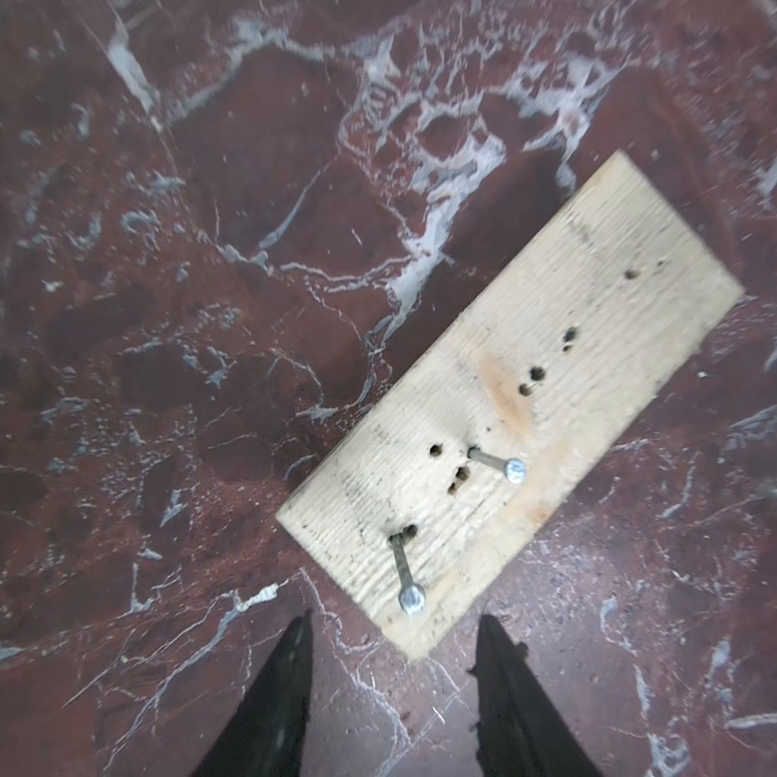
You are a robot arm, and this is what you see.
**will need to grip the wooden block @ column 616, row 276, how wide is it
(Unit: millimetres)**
79 millimetres.

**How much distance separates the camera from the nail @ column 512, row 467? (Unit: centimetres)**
13.2 centimetres.

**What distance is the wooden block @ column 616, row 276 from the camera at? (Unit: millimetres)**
182 millimetres.

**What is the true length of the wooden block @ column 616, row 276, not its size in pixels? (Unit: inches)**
7.9 inches.

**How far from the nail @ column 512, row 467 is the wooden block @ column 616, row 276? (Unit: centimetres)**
10.1 centimetres.

